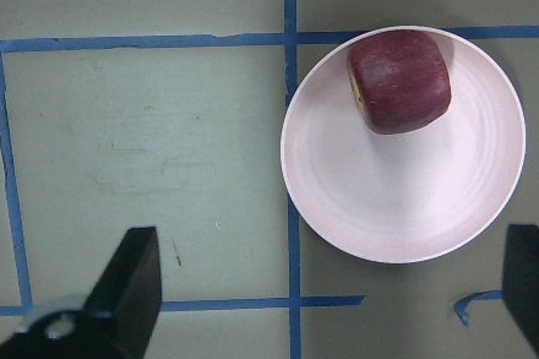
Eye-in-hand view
[request] Fingertips: closer than 13 cm to the apple seen at (x=399, y=83)? (yes/no)
[reply] no
[request] does the gripper need to shift left to line up with the plate seen at (x=406, y=197)
(yes/no)
[reply] no
[request] How much does the wrist need to advance for the fingertips to be even with the plate seen at (x=406, y=197)? Reply in plain English.
[reply] Roughly 32.0 cm.
